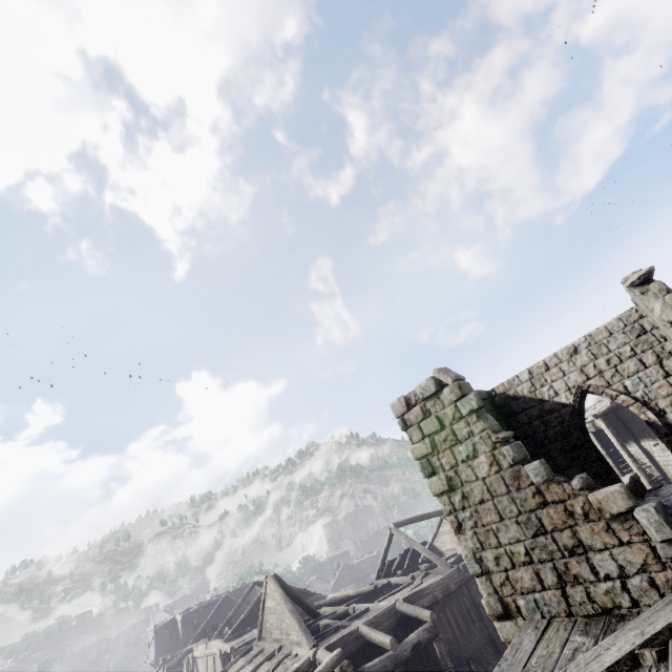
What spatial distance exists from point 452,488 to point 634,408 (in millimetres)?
6459

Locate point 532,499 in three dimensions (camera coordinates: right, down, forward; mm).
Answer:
(3831, 3178, 6539)

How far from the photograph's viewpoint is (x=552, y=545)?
6.25 meters

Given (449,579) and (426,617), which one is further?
(449,579)

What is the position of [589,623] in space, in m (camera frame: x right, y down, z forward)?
(4.23, 4.79, 5.61)

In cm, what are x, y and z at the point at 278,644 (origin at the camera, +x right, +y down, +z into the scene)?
(-298, 1605, 1750)

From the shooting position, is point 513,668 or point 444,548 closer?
point 513,668

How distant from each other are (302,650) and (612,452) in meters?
22.5

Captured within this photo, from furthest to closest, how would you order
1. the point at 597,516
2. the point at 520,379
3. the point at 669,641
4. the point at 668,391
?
the point at 520,379 > the point at 668,391 > the point at 597,516 > the point at 669,641

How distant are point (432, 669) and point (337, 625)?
4.75 m

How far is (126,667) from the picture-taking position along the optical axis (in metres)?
69.8

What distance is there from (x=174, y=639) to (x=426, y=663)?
37.9 metres

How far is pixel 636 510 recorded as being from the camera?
5.40 meters

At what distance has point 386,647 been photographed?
13.8m

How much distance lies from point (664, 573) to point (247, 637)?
29487 mm

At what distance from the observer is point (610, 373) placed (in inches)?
401

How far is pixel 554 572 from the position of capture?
6.19m

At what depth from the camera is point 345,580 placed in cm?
5366

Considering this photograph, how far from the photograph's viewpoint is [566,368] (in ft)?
36.1

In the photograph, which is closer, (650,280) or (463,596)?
(650,280)

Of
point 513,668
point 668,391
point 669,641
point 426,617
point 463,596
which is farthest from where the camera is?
point 463,596

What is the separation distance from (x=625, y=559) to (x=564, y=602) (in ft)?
4.60

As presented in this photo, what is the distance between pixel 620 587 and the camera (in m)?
5.53
